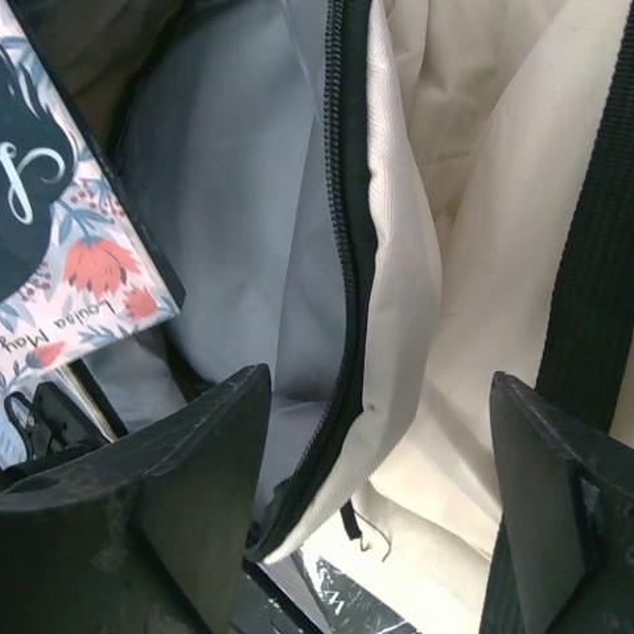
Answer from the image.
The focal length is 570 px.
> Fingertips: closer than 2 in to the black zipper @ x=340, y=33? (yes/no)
no
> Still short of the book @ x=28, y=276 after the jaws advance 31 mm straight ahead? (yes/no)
yes
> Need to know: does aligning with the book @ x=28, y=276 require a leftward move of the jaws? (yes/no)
yes
